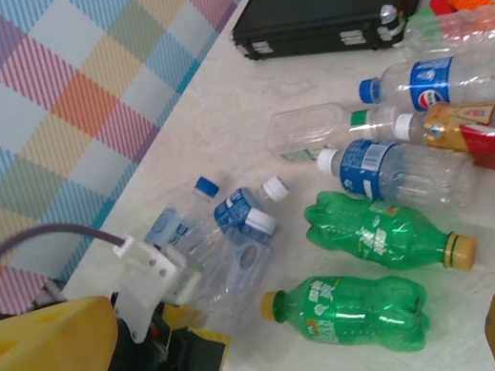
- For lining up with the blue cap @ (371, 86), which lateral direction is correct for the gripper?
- right
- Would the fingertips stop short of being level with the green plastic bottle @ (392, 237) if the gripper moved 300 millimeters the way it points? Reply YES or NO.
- NO
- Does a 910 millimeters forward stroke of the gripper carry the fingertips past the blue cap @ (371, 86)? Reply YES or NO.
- YES
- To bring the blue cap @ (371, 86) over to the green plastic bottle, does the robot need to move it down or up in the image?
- down
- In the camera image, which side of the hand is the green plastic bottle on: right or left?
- right
